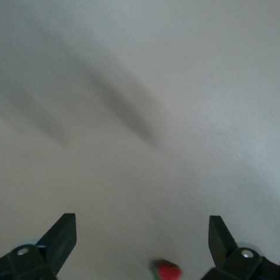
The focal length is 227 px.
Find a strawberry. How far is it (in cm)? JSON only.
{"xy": [167, 270], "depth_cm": 28.8}
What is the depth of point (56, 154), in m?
0.25
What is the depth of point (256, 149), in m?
0.25
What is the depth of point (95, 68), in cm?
22.3
